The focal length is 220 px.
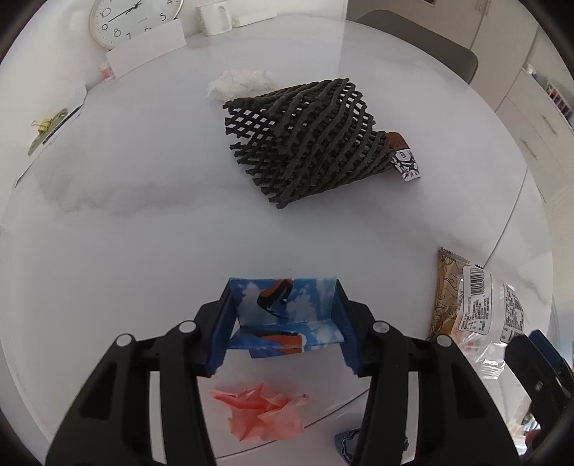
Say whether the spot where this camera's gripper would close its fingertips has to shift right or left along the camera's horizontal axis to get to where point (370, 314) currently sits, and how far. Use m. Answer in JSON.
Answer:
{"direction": "right", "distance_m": 0.039}

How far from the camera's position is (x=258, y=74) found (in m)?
0.216

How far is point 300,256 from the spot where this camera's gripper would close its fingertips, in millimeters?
36

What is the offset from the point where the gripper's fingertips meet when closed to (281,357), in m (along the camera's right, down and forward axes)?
(0.000, 0.048, 0.001)

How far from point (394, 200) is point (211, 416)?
0.753 ft

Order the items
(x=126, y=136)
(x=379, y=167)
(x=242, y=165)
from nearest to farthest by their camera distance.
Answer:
1. (x=379, y=167)
2. (x=242, y=165)
3. (x=126, y=136)

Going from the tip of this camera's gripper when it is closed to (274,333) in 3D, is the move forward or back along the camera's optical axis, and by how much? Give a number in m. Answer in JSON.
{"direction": "back", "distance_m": 0.032}

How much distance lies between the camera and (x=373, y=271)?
15.4cm

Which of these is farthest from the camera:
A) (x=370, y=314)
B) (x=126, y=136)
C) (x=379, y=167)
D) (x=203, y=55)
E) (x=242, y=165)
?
(x=203, y=55)

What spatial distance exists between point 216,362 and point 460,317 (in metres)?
0.162

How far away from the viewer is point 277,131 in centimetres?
12.0

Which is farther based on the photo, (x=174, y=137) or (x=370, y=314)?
(x=174, y=137)

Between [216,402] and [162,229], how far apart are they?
14.3cm

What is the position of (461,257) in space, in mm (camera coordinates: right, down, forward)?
(158, 20, 148)

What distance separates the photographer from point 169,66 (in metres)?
0.299

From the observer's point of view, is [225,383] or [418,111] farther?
[418,111]

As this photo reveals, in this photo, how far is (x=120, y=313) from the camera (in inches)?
5.48

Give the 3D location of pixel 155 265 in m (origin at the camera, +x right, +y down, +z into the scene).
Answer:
(-0.102, 0.025, 0.155)

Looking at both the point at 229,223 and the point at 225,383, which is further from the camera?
the point at 229,223

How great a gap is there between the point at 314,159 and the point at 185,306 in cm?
13.6

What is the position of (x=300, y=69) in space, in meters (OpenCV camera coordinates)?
(0.026, -0.247, 0.265)

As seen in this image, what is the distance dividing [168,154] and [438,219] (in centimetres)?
27.6

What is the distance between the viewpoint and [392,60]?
0.310 meters

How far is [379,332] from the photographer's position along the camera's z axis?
2.88 inches

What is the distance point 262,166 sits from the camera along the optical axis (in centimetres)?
18.5

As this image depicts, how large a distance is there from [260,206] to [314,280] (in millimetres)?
91

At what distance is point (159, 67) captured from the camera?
1.000 ft
